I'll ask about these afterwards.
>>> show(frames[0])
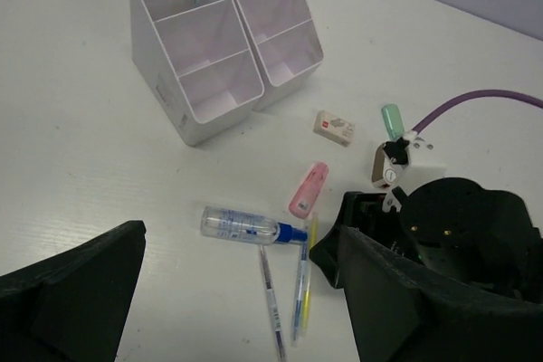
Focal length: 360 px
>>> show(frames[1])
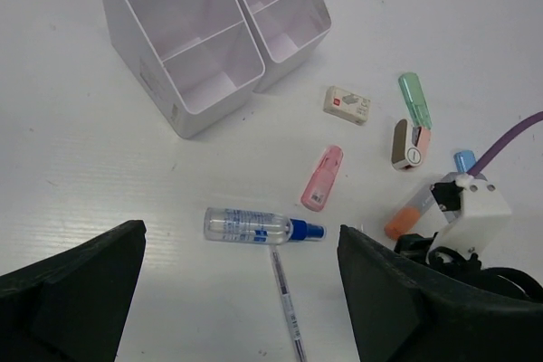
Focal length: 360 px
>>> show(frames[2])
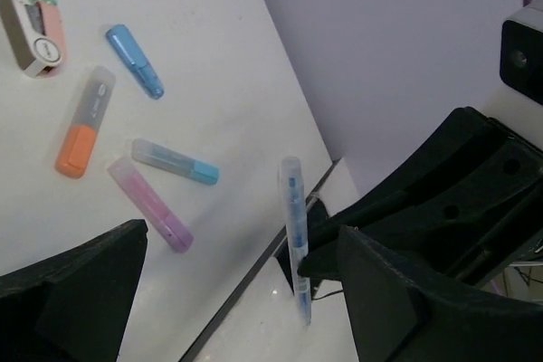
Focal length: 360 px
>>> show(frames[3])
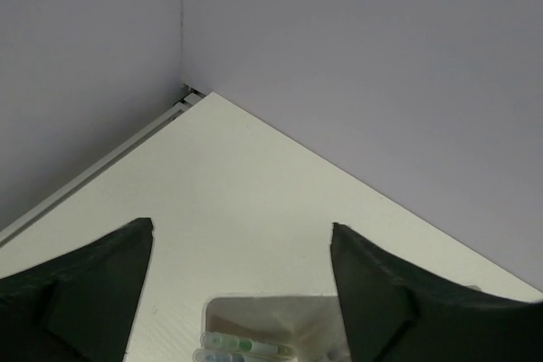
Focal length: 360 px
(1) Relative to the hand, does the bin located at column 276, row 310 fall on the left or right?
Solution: Right
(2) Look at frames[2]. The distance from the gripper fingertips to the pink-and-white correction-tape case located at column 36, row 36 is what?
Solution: 260 millimeters
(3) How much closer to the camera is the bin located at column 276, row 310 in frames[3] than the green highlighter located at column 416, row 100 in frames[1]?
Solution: 251 millimeters
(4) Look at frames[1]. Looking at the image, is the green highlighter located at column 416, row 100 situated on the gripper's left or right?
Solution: Right
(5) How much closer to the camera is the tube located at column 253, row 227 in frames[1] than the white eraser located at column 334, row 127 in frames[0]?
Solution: 134 millimeters
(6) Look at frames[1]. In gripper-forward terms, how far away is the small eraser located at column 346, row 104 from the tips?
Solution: 278 millimeters
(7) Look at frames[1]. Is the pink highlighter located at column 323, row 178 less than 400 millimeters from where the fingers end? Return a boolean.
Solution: True
